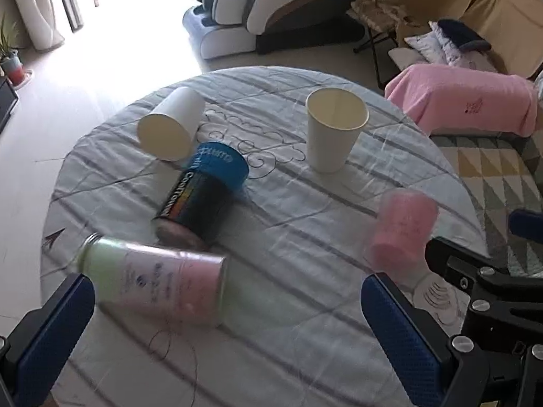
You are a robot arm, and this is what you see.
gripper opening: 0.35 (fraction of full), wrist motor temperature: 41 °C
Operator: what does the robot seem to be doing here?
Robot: it looks like it's picking up or sorting the cups and containers on the table.
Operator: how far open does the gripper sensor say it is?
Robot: the gripper opening reads 0.35 of full.
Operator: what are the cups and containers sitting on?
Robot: a round table with a light patterned cover
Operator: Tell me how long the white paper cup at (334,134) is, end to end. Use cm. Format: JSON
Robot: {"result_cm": 10.1}
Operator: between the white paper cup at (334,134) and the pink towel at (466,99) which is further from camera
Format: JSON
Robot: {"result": "pink towel"}
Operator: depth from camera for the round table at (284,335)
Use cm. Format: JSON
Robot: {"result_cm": 27.4}
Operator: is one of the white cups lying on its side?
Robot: yes, the white cup on the left is tipped over on its side.
